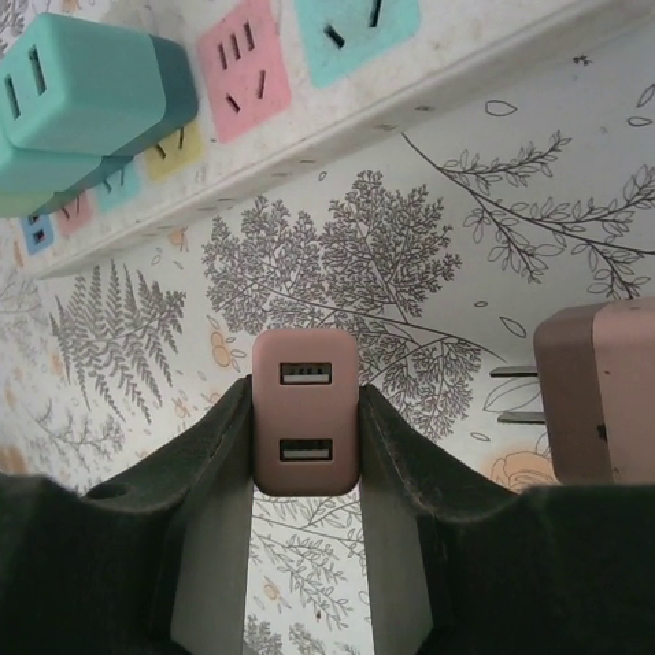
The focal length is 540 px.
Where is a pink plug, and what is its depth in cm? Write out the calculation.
Position in the image: (304, 439)
Edges: (304, 329), (307, 495)
Apparent span = √((307 − 304)² + (495 − 329)²) = 166 px
Real span ≈ 3.9 cm
Depth = focal length × real span ÷ apparent span = 540 × 3.9 ÷ 166 = 12.7 cm
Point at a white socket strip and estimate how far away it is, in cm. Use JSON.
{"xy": [326, 96], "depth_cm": 14.1}
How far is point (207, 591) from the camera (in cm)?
6.8
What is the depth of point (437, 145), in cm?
15.6
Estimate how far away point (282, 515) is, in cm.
24.1
